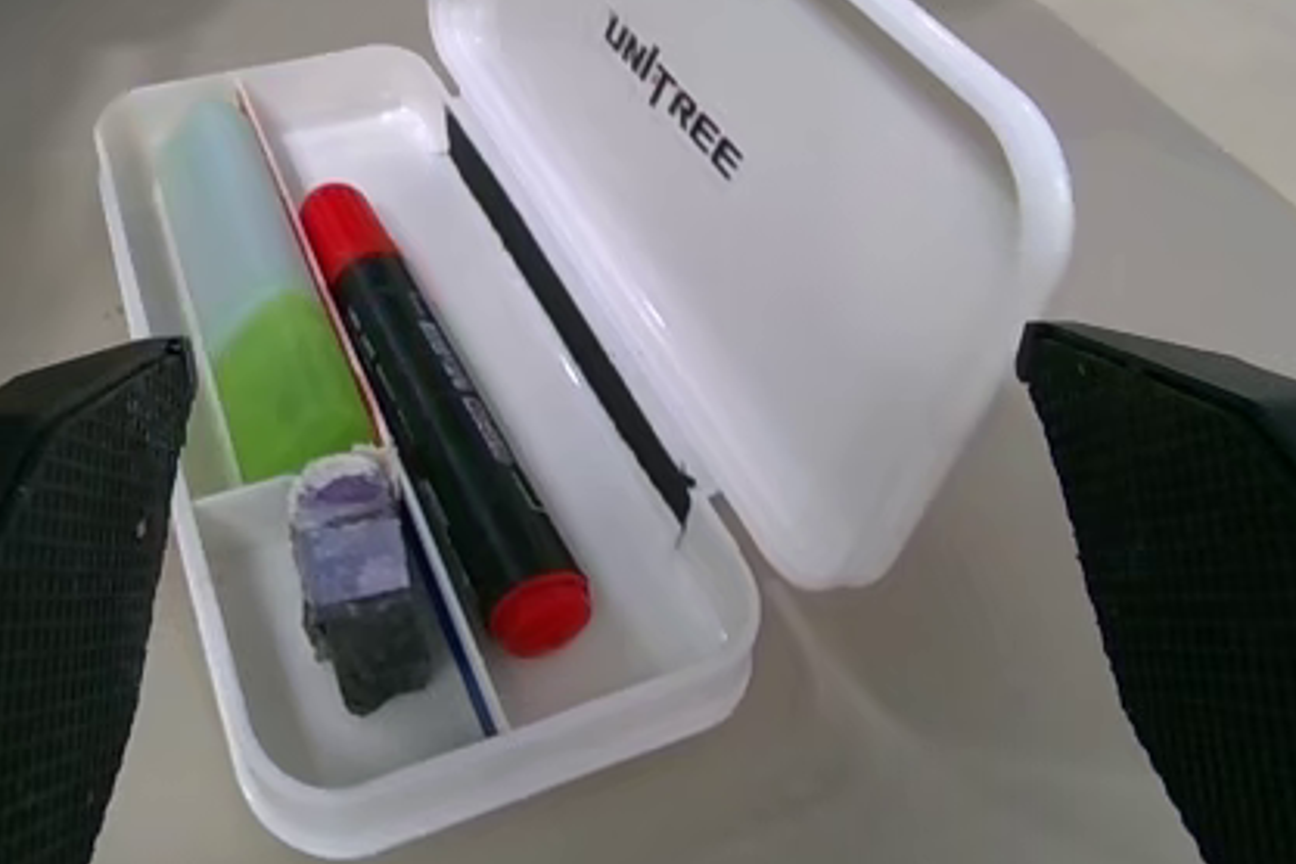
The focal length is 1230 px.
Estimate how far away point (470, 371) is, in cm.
22.9
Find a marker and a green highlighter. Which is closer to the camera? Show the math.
Marker: at (498, 536), depth ≈ 18.5 cm
Green highlighter: at (284, 380), depth ≈ 20.8 cm
Depths: 18.5 < 20.8
Answer: marker
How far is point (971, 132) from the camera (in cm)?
13.7
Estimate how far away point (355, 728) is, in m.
0.176
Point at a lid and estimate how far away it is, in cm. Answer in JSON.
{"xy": [800, 209], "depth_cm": 17.0}
